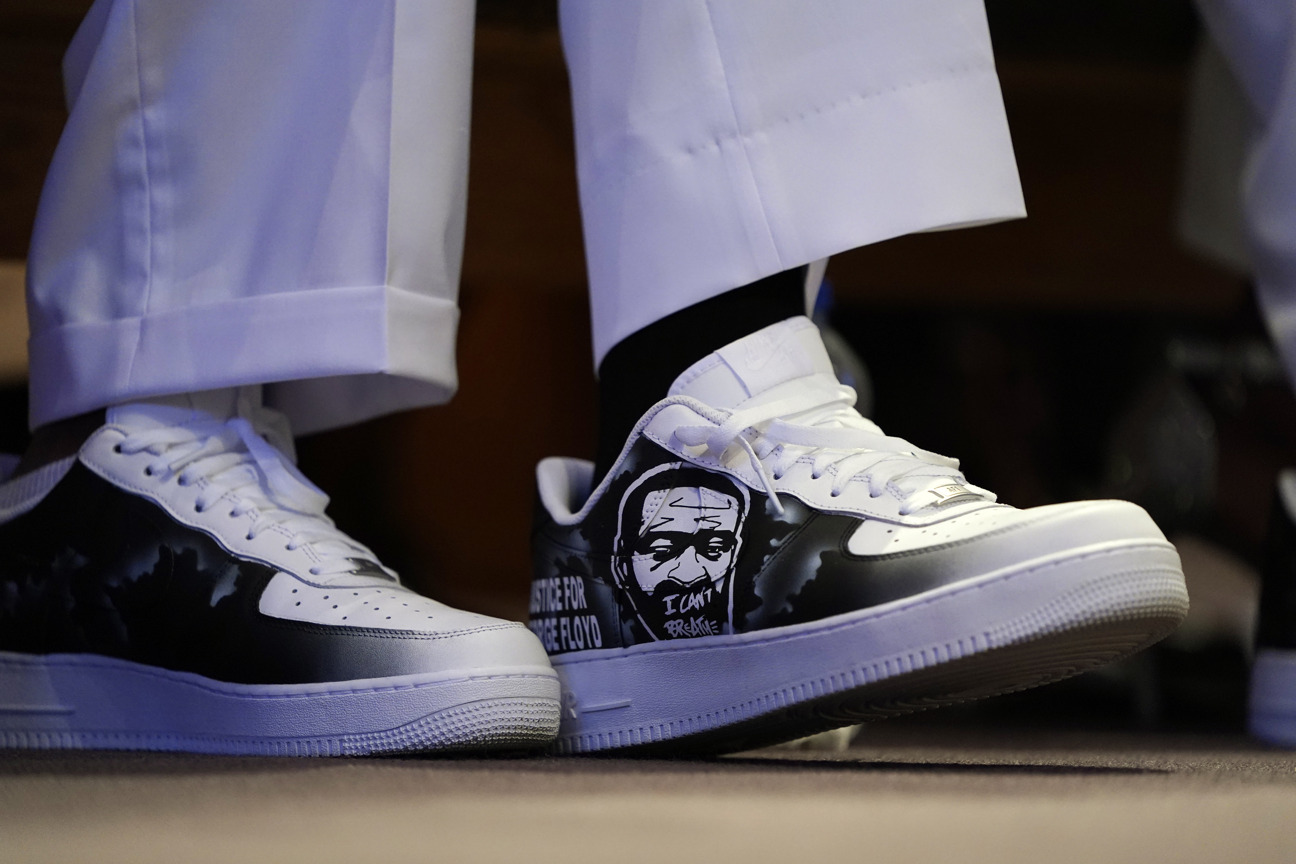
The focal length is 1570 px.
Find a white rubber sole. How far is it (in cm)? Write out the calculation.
Pixel: (874, 656)
Opposite edges: (563, 723), (1185, 588)
Size in the image = sqrt((1185 - 563)^2 + (723 - 588)^2) = 636 px
Real size: about 26.8 cm
Distance from the camera = focal length * real size / size in the image = 1570 * 26.8 / 636 = 66.2 cm
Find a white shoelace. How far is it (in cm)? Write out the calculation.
Pixel: (818, 439)
Opposite edges: (675, 429), (958, 465)
Size in the image = sqrt((958 - 675)^2 + (465 - 429)^2) = 285 px
Real size: about 12.9 cm
Distance from the camera = focal length * real size / size in the image = 1570 * 12.9 / 285 = 71.1 cm
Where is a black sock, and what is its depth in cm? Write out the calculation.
Pixel: (682, 350)
Opposite edges: (599, 415), (804, 267)
Size in the image = sqrt((804 - 599)^2 + (415 - 267)^2) = 253 px
Real size: about 12.3 cm
Distance from the camera = focal length * real size / size in the image = 1570 * 12.3 / 253 = 76.3 cm
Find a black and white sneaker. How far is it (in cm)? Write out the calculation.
Pixel: (815, 571)
Opposite edges: (535, 561), (1183, 587)
Size in the image = sqrt((1183 - 535)^2 + (587 - 561)^2) = 649 px
Real size: about 28.7 cm
Distance from the camera = focal length * real size / size in the image = 1570 * 28.7 / 649 = 69.4 cm
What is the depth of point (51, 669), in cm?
76.0
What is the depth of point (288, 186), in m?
0.76
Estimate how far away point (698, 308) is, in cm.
76.0
